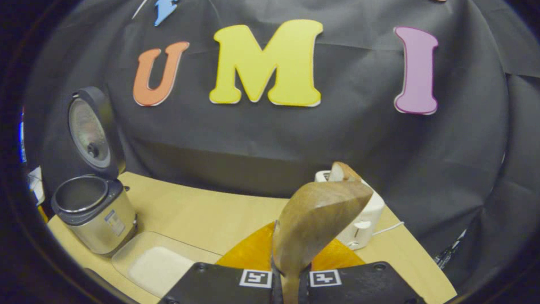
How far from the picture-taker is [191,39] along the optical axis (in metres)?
0.539

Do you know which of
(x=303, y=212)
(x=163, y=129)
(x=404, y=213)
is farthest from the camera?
(x=163, y=129)

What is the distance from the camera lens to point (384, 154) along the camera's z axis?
465 millimetres

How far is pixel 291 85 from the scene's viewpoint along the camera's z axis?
47.9 cm

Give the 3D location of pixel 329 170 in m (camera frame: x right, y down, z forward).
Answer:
(0.172, 0.059, 0.521)

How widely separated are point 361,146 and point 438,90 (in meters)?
0.314

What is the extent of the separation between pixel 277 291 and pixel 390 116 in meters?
0.509

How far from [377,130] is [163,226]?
664mm

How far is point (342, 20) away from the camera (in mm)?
393

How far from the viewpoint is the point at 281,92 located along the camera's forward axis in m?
0.491

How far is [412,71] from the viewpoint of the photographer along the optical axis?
0.350 metres

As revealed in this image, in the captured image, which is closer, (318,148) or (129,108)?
(318,148)

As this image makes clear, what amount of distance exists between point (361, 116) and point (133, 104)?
2.947 feet

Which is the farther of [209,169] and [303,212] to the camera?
[209,169]

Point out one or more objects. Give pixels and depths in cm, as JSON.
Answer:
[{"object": "wooden spoon", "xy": [315, 222], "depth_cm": 7.4}]

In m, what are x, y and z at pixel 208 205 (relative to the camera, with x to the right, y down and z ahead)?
(-0.200, 0.192, 0.564)

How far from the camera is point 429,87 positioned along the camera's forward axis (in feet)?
1.136

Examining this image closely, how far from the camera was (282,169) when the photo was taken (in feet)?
1.830
